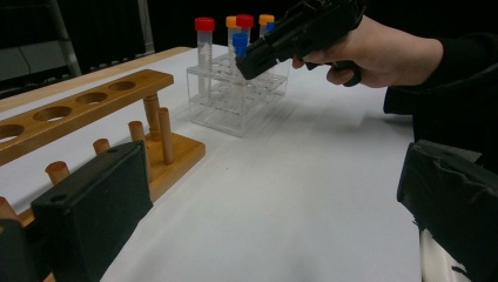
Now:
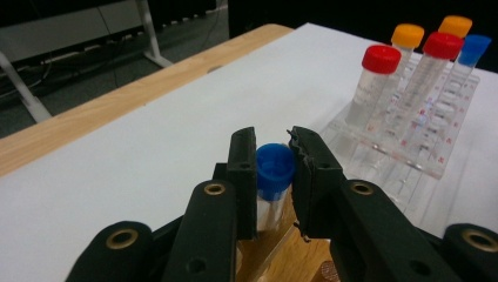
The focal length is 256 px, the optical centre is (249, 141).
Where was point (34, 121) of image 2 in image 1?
out of view
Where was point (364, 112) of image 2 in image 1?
[205, 58]
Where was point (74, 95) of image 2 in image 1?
out of view
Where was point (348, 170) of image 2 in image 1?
[210, 106]
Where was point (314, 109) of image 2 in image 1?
hidden
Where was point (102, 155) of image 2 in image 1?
hidden
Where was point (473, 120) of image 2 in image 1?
[309, 87]
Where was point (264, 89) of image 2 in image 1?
hidden
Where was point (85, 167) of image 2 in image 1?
hidden
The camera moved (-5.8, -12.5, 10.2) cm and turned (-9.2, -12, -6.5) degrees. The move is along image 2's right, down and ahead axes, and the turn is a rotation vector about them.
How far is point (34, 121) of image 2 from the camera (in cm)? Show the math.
Same point in image 1: out of view, so can't triangulate
Depth ≈ 127.2 cm
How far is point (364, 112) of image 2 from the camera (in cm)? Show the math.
Same point in image 1: (205, 58)
Lens distortion: small
With the camera's turn undone = (205, 58) rotated by (9.2, 12, 6.5) degrees = (271, 9)
Parallax in y = 9 − 112 = -103 px
Pixels from centre = 9 − 141 = -132 px
Depth = (focal length × move down − pixels from centre × move ahead) / parallax = (256 × (-12.5) − (-132) × 10.2) / (-103) = (-3200 − (-1346.4)) / (-103) = -1853.6 / (-103) = 18.0 cm
